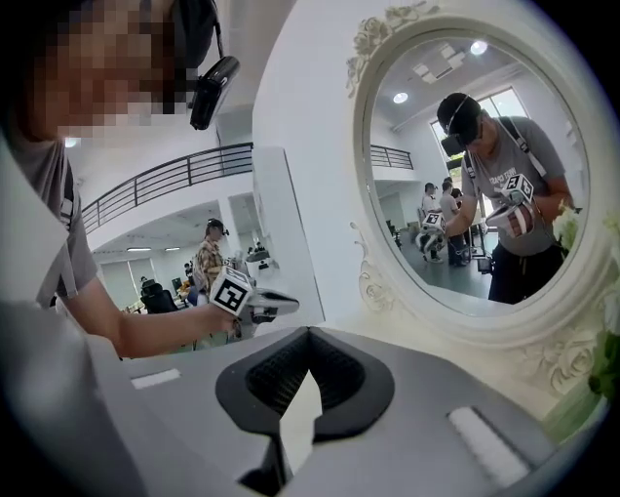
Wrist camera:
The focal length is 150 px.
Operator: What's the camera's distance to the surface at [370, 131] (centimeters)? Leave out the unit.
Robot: 31.8
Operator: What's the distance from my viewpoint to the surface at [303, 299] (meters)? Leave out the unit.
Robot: 1.123
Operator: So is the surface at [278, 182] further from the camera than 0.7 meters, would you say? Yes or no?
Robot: yes
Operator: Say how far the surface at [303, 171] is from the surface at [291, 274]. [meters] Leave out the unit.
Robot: 0.708
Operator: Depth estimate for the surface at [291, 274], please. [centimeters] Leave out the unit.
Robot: 109.0
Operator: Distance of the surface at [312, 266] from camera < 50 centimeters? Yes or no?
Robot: no
